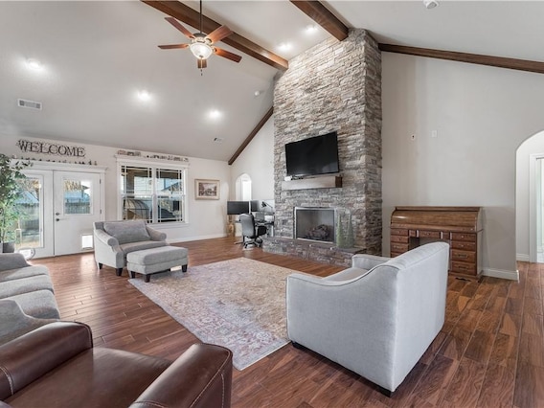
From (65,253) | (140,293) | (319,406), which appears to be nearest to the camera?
(319,406)

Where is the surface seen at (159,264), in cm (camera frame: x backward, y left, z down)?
(-384, 169, 92)

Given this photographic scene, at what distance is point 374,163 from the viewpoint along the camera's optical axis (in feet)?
15.7

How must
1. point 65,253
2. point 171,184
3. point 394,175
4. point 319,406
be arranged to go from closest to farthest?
point 319,406 → point 394,175 → point 65,253 → point 171,184

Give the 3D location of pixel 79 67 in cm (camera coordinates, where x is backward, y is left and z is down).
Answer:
(-479, 361, -256)

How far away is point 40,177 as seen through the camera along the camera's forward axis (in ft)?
19.1

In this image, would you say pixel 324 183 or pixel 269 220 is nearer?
pixel 324 183

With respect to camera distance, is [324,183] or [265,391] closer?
[265,391]

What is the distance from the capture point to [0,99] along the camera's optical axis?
490 cm

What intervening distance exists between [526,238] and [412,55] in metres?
3.99

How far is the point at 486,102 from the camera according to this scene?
3.84 m

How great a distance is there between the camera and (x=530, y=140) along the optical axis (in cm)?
464

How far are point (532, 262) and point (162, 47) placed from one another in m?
7.21

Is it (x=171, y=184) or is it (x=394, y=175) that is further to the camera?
(x=171, y=184)

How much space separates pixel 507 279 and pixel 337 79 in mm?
4372

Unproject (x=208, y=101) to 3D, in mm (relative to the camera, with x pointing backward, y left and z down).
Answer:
(-6531, 1635, -2652)

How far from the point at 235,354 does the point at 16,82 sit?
6.21m

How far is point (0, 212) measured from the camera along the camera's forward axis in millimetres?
4936

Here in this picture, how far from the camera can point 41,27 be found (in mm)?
4027

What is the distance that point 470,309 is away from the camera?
2.70 metres

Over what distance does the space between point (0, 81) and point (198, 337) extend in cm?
592

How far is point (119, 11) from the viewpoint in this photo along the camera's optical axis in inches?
163

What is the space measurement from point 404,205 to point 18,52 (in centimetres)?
720
